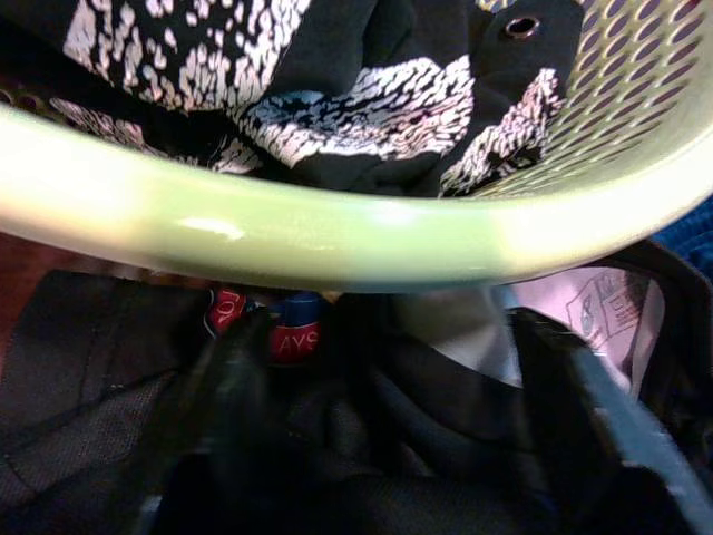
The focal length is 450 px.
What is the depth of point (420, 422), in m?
0.118
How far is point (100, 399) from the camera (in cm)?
11.7
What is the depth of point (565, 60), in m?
0.172
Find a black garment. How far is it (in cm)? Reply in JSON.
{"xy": [390, 97], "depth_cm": 12.8}
